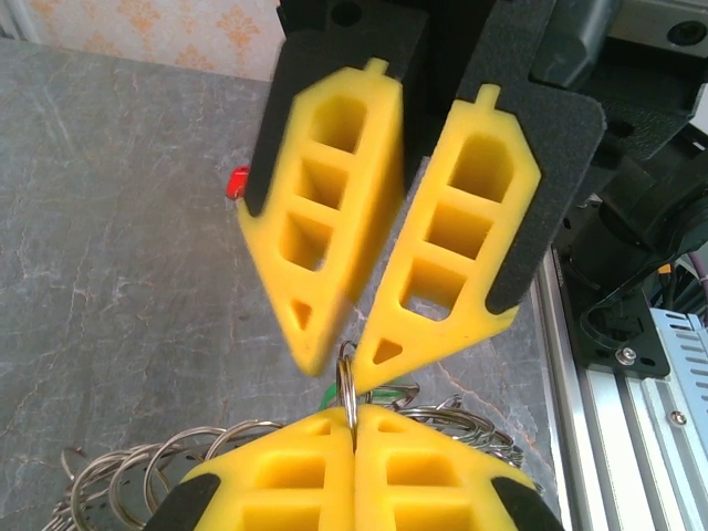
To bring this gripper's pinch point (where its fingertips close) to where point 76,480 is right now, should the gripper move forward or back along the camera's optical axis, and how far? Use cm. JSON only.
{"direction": "forward", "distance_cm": 13.4}

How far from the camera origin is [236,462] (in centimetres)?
6.8

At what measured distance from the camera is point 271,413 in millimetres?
287

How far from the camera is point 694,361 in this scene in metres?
0.342

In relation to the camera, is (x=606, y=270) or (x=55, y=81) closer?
(x=606, y=270)

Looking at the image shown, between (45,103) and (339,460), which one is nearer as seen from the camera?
(339,460)

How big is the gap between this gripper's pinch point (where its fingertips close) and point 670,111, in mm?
98

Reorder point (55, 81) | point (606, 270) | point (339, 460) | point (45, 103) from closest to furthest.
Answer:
point (339, 460)
point (606, 270)
point (45, 103)
point (55, 81)

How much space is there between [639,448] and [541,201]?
305 mm

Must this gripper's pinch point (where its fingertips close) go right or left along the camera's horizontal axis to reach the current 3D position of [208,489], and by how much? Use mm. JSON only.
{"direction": "left", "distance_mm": 21}

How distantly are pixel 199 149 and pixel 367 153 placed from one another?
0.423 meters

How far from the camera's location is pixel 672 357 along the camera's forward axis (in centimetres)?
34.3

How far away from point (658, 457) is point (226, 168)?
17.10 inches

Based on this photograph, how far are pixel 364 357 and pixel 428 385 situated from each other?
0.238 m

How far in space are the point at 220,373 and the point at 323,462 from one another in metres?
0.251

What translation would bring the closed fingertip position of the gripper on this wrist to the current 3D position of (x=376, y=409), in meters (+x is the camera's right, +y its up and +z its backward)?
(0.004, 0.006, 0.006)

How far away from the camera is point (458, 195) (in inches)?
3.16

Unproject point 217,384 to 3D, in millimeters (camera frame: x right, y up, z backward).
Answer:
(-90, -81, -297)

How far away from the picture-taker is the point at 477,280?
8.0 centimetres

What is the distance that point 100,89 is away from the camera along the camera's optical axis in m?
0.522

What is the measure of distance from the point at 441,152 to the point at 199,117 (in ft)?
1.592

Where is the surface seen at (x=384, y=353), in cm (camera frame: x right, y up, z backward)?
(0.7, -1.8, -8.9)

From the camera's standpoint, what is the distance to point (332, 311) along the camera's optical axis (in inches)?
3.48

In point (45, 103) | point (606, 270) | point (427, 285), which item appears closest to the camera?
point (427, 285)

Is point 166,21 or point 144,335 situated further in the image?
point 166,21

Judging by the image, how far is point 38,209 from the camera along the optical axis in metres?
0.385

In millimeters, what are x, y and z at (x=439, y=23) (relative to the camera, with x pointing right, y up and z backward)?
(19, 51, -90)
